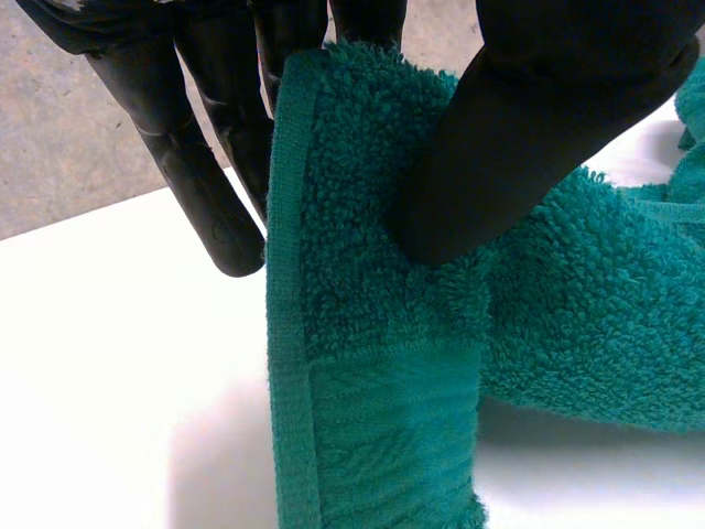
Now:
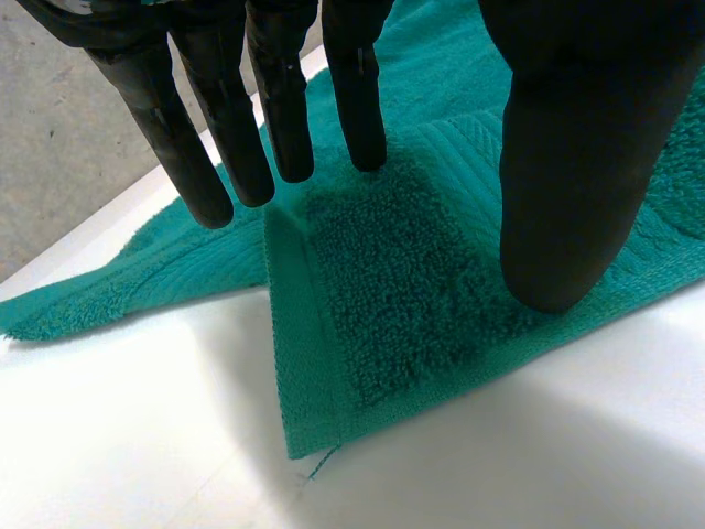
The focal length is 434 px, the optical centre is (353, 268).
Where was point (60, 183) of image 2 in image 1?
[108, 166]
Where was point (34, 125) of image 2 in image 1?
[107, 114]
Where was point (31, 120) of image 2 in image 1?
[106, 110]
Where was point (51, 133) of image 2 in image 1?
[118, 125]
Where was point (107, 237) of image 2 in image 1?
[125, 233]
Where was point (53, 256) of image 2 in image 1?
[77, 227]
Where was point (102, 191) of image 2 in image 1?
[141, 183]
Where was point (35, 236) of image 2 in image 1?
[71, 202]
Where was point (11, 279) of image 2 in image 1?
[37, 232]
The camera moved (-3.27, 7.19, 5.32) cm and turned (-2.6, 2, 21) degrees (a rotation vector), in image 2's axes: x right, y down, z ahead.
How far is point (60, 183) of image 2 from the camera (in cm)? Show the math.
Same point in image 1: (108, 166)
Lens distortion: small
With the camera's turn undone = (108, 166) rotated by (2.6, -2, -21) degrees = (61, 244)
Disparity in y = 244 − 183 = 61 px
Pixels from centre = 244 − 268 = -24 px
Depth = (focal length × move down − pixels from centre × move ahead) / disparity = (434 × 7.19 − (-24) × 5.32) / 61 = (3120.46 − (-127.68)) / 61 = 3248.14 / 61 = 53.2 cm
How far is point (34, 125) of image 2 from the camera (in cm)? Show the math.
Same point in image 1: (107, 114)
Lens distortion: small
With the camera's turn undone = (107, 114) rotated by (2.6, -2, -21) degrees = (39, 194)
Disparity in y = 194 − 125 = 69 px
Pixels from centre = 194 − 268 = -74 px
Depth = (focal length × move down − pixels from centre × move ahead) / disparity = (434 × 7.19 − (-74) × 5.32) / 69 = (3120.46 − (-393.68)) / 69 = 3514.14 / 69 = 50.9 cm
